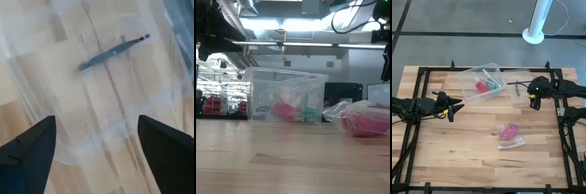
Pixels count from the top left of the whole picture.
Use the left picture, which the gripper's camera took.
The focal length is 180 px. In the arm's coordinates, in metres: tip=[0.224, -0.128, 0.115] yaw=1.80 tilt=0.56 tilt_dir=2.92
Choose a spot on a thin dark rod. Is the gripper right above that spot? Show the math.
Thin dark rod: at (113, 51)
Where the gripper would land: (64, 123)
Gap right in the picture ~ 0.070 m
Gap up in the picture ~ 0.104 m
Picture right, in the arm's axes = (cos(yaw), sin(yaw)) = (cos(1.80), sin(1.80)) = (-0.227, 0.974)
Picture up, in the arm's axes = (-sin(yaw), cos(yaw)) = (-0.974, -0.227)
Move = gap right * picture right + gap up * picture up = 0.070 * (-0.227, 0.974) + 0.104 * (-0.974, -0.227) = (-0.117, 0.045) m
New position = tip + move = (0.224, -0.128) + (-0.117, 0.045) = (0.107, -0.083) m
Length of the move = sqrt((-0.117)**2 + 0.045**2) = 0.125 m
Lined up (within 0.02 m)? 0.125 >= 0.02, so no
